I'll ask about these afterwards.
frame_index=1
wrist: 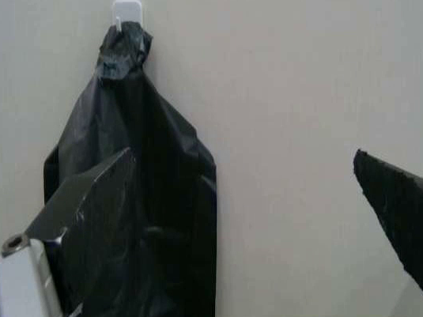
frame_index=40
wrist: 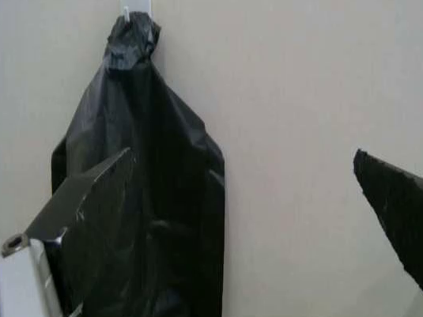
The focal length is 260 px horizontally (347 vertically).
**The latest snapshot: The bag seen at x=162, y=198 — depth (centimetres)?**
About 42.6 centimetres

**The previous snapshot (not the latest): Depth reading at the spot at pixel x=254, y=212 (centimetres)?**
About 44.0 centimetres

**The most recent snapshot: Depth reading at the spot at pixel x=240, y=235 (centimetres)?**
About 44.2 centimetres

